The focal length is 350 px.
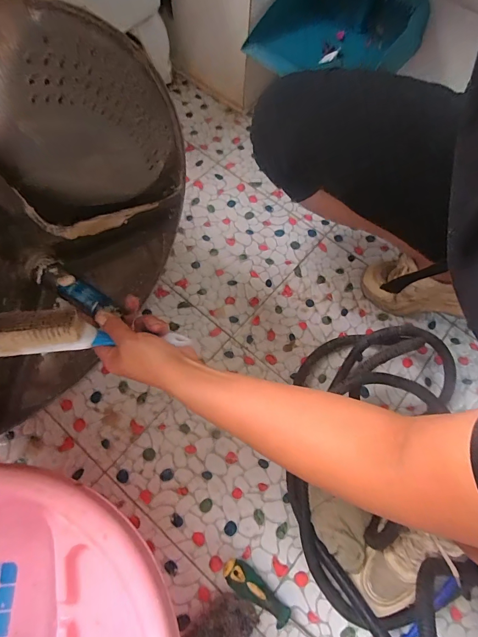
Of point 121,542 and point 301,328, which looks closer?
point 121,542

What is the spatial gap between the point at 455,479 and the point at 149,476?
437mm

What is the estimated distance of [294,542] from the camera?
501 millimetres

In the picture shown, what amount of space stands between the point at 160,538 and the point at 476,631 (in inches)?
17.51

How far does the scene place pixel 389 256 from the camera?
2.309 ft

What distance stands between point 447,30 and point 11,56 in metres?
0.711

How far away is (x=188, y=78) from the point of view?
87.4cm

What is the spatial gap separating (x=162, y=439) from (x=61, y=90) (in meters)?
0.458

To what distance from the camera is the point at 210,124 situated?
82.5 cm

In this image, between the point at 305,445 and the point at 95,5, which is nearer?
the point at 305,445

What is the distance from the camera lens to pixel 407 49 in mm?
594

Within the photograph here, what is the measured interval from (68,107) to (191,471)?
0.481 m

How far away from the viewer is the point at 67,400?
0.557 m

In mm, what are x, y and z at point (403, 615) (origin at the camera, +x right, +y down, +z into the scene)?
(216, 391, 448)

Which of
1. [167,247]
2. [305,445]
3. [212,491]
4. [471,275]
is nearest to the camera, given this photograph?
[471,275]

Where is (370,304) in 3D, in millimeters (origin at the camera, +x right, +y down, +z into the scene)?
(250, -25, 667)

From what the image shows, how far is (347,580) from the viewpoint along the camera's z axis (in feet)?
1.459

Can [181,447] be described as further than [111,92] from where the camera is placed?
Yes

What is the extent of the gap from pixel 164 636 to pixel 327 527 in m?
0.242

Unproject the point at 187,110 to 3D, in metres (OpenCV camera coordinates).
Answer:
(-0.121, -0.491, 0.838)

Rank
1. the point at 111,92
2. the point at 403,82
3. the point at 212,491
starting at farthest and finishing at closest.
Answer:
the point at 212,491 → the point at 403,82 → the point at 111,92

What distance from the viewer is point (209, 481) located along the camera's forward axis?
530 mm

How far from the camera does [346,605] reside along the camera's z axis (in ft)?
1.490
